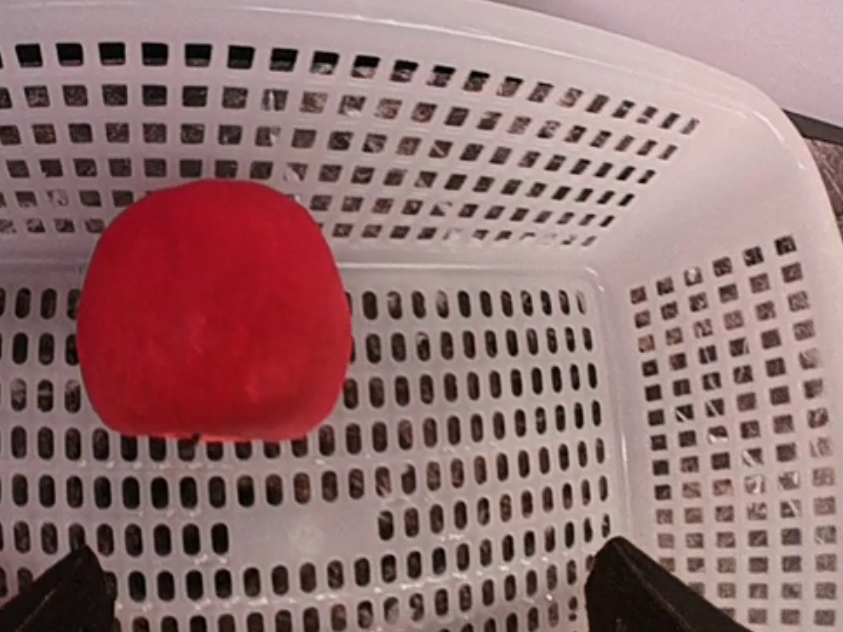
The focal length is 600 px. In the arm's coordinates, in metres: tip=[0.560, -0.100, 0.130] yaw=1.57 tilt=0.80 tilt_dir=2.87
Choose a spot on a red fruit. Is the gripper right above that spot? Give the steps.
Red fruit: pixel (215, 330)
Where the gripper would land: (268, 533)
Offset right in the picture ≈ -0.022 m
Offset up in the picture ≈ 0.051 m
Picture right, in the arm's axes = (cos(yaw), sin(yaw)) = (cos(1.57), sin(1.57)) = (0.001, 1.000)
Picture up, in the arm's axes = (-sin(yaw), cos(yaw)) = (-1.000, 0.001)
Move = offset right * picture right + offset up * picture up = -0.022 * (0.001, 1.000) + 0.051 * (-1.000, 0.001) = (-0.051, -0.022) m
Target = tip + move = (0.560, -0.100) + (-0.051, -0.022) = (0.509, -0.122) m
Length of the move = sqrt((-0.051)^2 + (-0.022)^2) = 0.056 m
Lined up (within 0.02 m)? 0.056 >= 0.02, so no
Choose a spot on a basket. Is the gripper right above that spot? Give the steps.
Basket: pixel (580, 229)
Where the gripper would land: (268, 533)
Offset right in the picture ≈ 0.116 m
Offset up in the picture ≈ 0.108 m
Picture right, in the arm's axes = (cos(yaw), sin(yaw)) = (cos(1.57), sin(1.57)) = (0.001, 1.000)
Picture up, in the arm's axes = (-sin(yaw), cos(yaw)) = (-1.000, 0.001)
Move = offset right * picture right + offset up * picture up = 0.116 * (0.001, 1.000) + 0.108 * (-1.000, 0.001) = (-0.108, 0.116) m
Target = tip + move = (0.560, -0.100) + (-0.108, 0.116) = (0.452, 0.016) m
Length of the move = sqrt((-0.108)^2 + 0.116^2) = 0.158 m
Lined up (within 0.02 m)? 0.158 >= 0.02, so no
